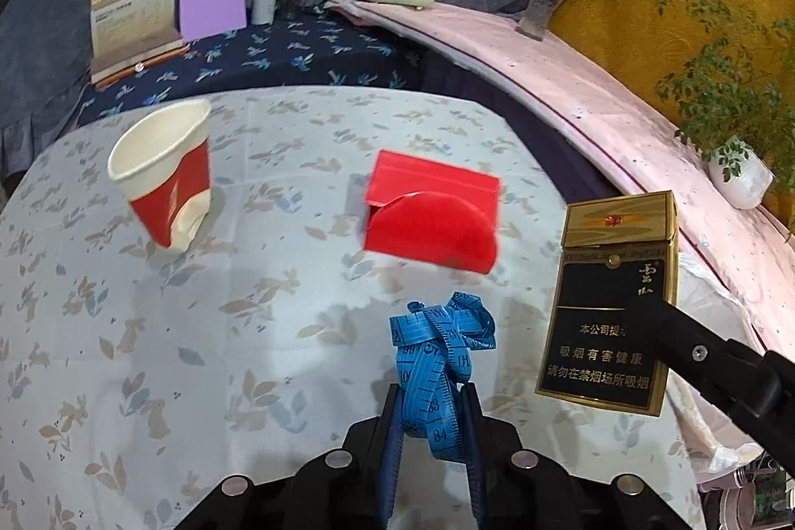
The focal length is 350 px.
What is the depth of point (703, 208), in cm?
42.5
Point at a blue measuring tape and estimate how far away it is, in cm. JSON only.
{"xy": [434, 339], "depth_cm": 11.2}
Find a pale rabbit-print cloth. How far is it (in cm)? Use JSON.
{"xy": [139, 375], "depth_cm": 14.3}
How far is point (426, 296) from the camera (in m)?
0.22
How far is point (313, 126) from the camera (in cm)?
29.6
